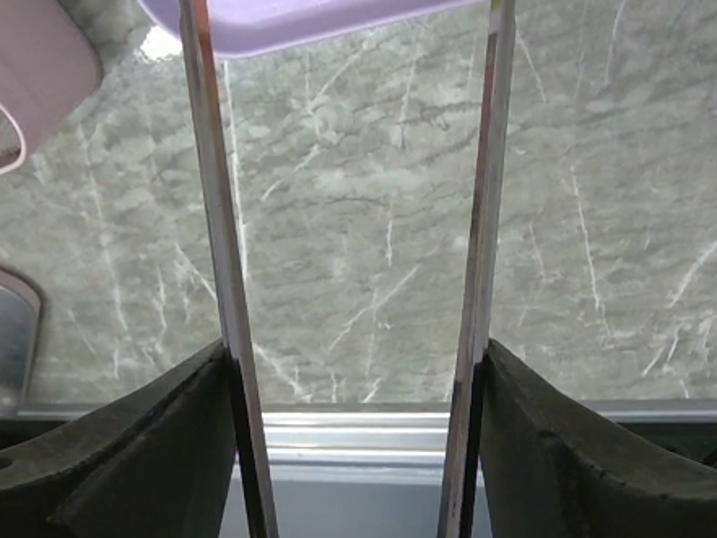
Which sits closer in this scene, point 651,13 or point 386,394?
point 651,13

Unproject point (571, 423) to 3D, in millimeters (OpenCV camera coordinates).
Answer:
(31, 22, 92)

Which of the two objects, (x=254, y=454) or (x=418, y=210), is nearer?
(x=254, y=454)

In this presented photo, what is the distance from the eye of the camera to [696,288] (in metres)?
0.29

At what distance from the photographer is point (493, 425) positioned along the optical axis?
119 mm

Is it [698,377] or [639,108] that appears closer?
[639,108]

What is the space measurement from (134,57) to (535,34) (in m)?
0.16

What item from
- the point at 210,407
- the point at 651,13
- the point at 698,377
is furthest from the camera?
the point at 698,377

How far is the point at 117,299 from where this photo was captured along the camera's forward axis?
0.39 metres

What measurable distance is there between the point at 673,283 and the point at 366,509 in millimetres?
331

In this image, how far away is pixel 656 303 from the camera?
1.004ft

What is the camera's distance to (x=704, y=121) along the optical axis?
0.779 ft

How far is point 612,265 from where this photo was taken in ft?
0.97

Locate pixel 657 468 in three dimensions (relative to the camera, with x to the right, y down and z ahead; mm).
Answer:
(35, 23, 73)

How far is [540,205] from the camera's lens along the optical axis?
281 millimetres

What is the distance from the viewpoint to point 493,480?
120 mm

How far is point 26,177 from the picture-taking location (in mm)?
335

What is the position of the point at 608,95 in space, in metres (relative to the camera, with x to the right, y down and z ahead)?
(0.095, -0.066, 0.239)

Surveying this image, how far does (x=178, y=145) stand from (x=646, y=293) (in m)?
0.23

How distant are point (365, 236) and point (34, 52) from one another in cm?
15.9

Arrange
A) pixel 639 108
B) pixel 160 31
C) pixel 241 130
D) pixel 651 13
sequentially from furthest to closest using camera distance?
pixel 241 130
pixel 160 31
pixel 639 108
pixel 651 13

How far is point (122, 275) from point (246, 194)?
11.2 cm

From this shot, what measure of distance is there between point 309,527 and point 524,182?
41.9cm
